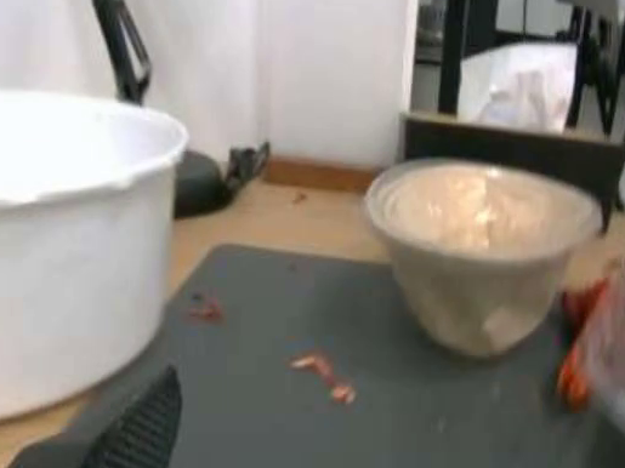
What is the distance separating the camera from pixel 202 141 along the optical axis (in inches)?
30.20

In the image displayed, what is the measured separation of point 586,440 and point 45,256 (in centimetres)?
28.2

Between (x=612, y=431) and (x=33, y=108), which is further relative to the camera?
(x=33, y=108)

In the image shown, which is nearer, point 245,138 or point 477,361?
point 477,361

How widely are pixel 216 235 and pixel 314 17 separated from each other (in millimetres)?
238

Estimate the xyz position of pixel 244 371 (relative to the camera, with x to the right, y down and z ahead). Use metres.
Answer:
(-0.040, 0.062, 0.354)

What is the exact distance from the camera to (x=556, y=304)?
437mm

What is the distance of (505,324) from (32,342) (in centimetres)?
25.7

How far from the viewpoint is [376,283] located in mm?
467

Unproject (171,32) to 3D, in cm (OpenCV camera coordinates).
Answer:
(-16.6, -17.9, 74.7)

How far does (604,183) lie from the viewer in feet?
1.950

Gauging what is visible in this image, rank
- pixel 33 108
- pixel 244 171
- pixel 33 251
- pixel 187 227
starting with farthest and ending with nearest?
pixel 244 171
pixel 187 227
pixel 33 108
pixel 33 251

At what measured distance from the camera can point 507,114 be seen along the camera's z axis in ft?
2.105

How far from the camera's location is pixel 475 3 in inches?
31.82

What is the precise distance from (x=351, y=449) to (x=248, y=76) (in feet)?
1.669

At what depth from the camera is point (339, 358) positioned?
1.213 ft

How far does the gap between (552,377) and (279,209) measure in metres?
0.340

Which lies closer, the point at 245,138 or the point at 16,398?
the point at 16,398

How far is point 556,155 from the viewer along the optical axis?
1.938 feet

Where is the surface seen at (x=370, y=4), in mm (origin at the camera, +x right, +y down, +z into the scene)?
(65, -186, 659)

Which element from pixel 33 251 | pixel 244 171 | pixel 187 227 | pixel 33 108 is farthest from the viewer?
pixel 244 171

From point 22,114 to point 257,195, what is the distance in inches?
10.12

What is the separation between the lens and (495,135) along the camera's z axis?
23.26 inches
